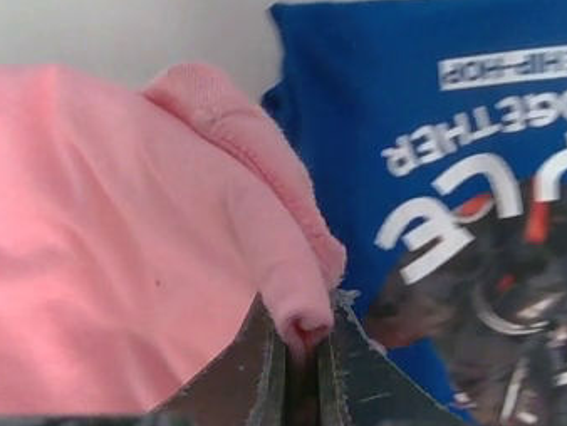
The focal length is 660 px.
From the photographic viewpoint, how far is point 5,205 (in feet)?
0.640

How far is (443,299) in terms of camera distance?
270 millimetres

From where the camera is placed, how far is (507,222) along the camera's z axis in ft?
0.869

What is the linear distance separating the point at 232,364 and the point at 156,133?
0.280 feet

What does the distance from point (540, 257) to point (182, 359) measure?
0.154 meters

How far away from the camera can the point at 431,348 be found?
0.271 m

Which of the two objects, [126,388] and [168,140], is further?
[126,388]

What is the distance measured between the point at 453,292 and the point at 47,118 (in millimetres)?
170

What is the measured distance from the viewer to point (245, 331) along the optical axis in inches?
4.52

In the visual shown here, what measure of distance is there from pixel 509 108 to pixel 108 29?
0.633 ft

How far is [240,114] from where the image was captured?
160 millimetres

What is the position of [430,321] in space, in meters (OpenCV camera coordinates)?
(0.060, 0.044, 0.271)

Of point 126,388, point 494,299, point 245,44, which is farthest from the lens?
point 245,44

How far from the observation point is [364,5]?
0.927 feet

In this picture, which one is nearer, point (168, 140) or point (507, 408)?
point (168, 140)

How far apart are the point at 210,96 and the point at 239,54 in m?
0.157

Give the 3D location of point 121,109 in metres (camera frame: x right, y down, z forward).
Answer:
(-0.042, -0.027, 0.173)

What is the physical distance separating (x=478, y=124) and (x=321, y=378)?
0.196 meters

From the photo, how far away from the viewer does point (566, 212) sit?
0.260 m

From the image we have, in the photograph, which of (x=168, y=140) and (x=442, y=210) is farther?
(x=442, y=210)

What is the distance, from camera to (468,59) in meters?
0.269

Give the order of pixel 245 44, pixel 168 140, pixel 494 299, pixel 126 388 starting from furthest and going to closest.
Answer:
pixel 245 44
pixel 494 299
pixel 126 388
pixel 168 140

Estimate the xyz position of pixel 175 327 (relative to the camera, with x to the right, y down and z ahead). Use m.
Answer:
(-0.030, 0.031, 0.183)
